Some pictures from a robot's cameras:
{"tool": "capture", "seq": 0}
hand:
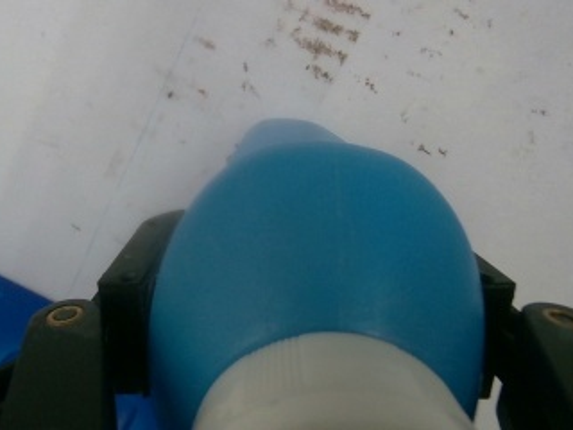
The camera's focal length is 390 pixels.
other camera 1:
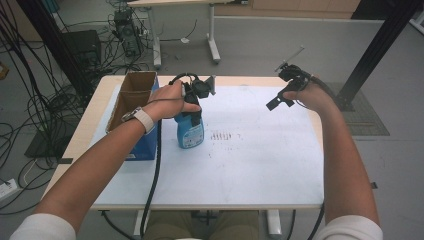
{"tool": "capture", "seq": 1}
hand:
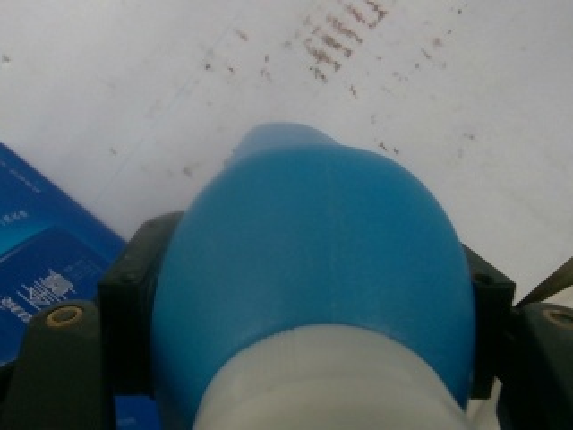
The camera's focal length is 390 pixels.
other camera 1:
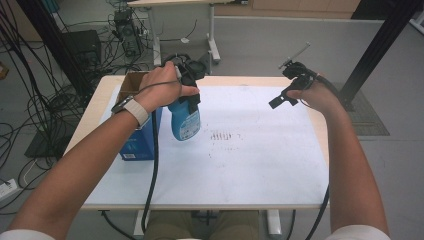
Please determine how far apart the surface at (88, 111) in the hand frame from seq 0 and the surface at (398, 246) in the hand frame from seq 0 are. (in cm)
19.1 cm

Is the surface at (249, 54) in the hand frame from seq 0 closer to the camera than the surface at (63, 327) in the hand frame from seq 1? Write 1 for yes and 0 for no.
0

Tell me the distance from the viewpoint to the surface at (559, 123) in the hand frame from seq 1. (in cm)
29.0 cm

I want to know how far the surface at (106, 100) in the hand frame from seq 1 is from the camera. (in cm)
27.6 cm

